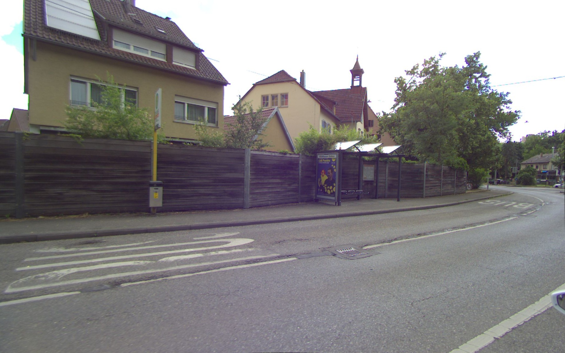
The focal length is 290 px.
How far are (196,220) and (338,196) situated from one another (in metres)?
8.86

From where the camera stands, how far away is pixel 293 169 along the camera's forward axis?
41.0 ft

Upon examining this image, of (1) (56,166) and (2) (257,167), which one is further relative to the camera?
(2) (257,167)

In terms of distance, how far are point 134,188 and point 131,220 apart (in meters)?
1.46

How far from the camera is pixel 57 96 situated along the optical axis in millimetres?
13336

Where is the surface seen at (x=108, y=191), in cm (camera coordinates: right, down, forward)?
(-497, 34, 816)

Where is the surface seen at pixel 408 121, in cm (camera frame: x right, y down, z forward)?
(861, -381, 2022)

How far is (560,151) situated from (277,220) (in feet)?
215

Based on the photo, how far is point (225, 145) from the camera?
983cm

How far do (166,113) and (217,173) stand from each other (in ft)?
29.0

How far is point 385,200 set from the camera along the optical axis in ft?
45.1

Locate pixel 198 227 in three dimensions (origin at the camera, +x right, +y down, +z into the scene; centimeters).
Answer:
(-220, 119, 738)

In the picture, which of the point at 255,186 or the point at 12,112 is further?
the point at 12,112

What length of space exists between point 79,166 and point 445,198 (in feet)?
55.8

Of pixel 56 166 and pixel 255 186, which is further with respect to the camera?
pixel 255 186

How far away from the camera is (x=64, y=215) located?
743 centimetres

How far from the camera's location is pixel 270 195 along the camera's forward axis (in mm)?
11365

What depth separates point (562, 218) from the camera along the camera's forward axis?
35.8 feet

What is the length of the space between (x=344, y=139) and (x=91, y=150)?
10793 mm

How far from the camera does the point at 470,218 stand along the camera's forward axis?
34.7 feet

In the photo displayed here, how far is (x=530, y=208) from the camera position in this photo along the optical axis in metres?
14.3

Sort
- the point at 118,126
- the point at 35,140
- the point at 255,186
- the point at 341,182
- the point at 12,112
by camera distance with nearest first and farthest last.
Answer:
the point at 35,140 < the point at 118,126 < the point at 255,186 < the point at 341,182 < the point at 12,112

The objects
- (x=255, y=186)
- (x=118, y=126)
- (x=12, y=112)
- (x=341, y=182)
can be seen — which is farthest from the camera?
(x=12, y=112)
